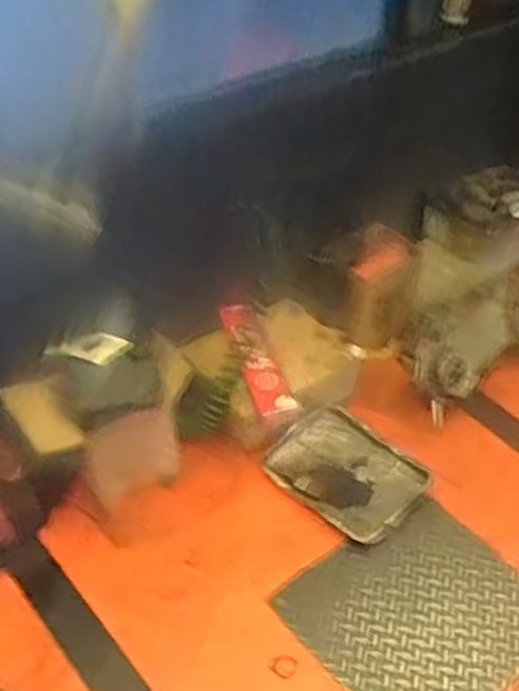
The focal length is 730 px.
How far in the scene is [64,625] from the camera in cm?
155.9

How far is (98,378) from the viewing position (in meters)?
1.701

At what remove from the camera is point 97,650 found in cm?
150.7

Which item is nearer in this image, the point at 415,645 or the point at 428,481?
the point at 415,645

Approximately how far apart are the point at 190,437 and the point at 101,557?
1.166ft

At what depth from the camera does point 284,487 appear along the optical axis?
5.875ft

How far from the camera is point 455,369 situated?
78.76 inches

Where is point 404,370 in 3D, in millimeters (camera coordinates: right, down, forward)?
(418, 72, 2094)

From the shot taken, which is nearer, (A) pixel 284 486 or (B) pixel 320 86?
(B) pixel 320 86

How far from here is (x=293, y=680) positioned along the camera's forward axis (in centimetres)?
143.8

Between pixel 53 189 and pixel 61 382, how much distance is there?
1.376ft

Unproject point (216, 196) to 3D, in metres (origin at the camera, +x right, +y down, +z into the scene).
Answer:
(-0.092, -0.340, 1.840)

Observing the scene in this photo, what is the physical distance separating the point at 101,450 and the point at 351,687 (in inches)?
31.36

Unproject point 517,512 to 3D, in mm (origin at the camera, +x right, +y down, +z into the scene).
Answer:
(632, 406, 1701)

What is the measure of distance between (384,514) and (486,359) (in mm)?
748

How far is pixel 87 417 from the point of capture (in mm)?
1733

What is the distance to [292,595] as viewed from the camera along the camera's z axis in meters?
1.548

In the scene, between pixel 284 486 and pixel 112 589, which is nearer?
pixel 112 589

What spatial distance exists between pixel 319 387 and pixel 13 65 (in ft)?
3.049

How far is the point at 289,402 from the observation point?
180.4 cm

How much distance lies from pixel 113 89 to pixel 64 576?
102.2cm
